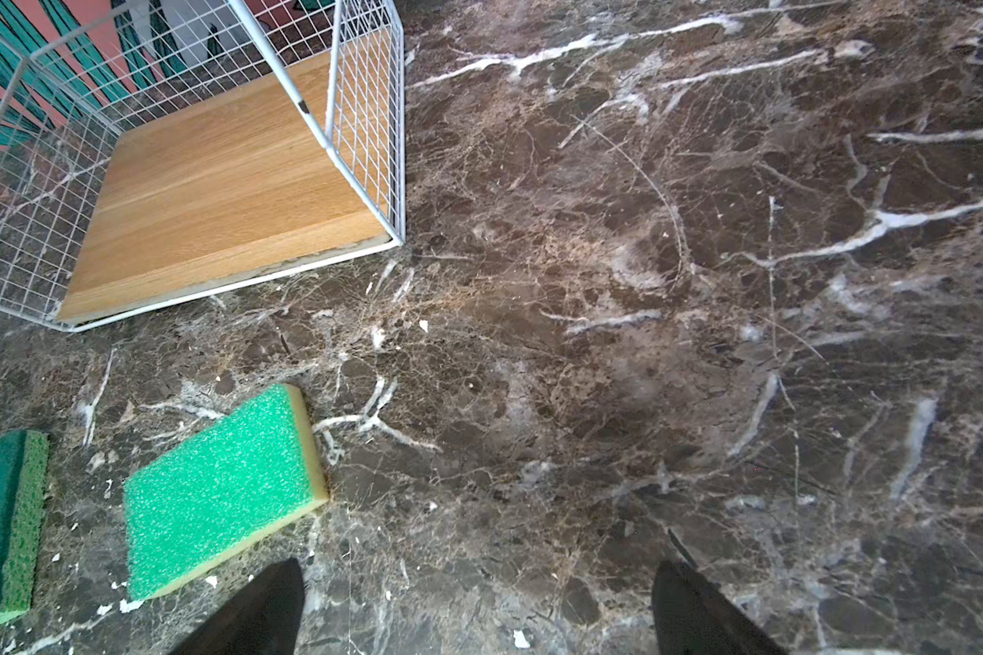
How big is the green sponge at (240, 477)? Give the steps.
Real size: about 12.1 cm
Edges: (128, 543), (312, 436)
Size in pixels = sqrt((312 - 128)^2 + (543 - 436)^2) = 213 px
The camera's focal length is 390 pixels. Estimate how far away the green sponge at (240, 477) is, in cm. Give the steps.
Distance from the camera = focal length * real size / size in pixels = 390 * 12.1 / 213 = 22.2 cm
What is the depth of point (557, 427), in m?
0.20
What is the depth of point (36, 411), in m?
0.32
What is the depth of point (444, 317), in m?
0.24
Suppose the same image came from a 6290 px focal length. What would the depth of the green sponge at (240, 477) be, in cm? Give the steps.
Distance from the camera = focal length * real size / size in pixels = 6290 * 12.1 / 213 = 357.3 cm
